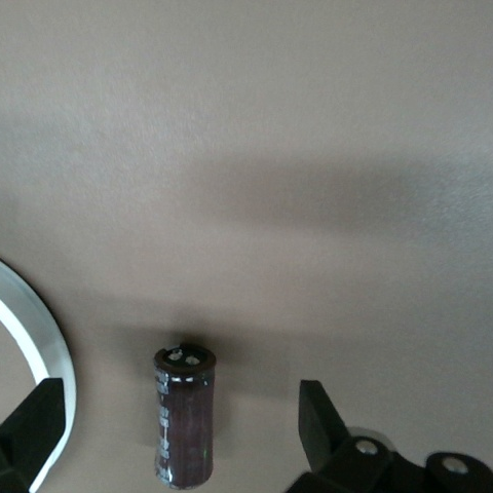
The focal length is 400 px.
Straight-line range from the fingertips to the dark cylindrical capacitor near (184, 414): 2 cm.
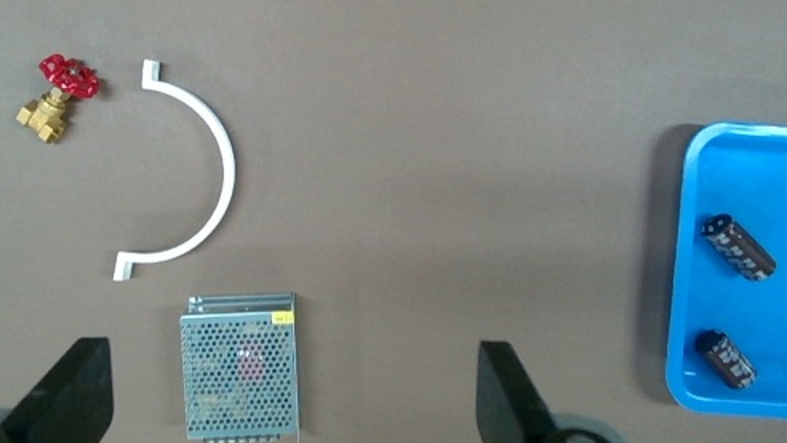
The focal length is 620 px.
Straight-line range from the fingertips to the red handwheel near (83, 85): 44 cm.
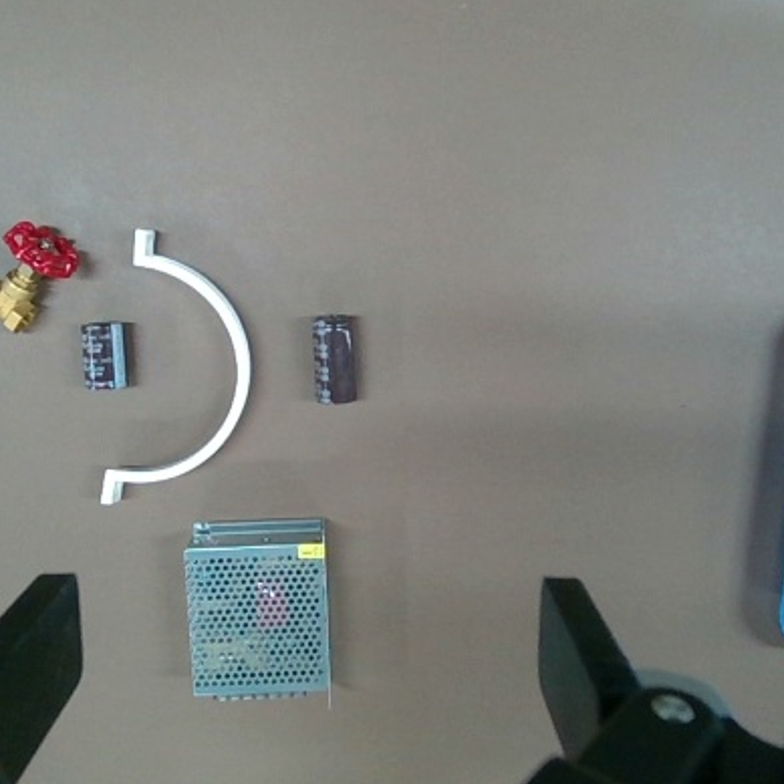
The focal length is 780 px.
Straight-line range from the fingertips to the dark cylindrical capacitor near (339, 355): 39 cm.
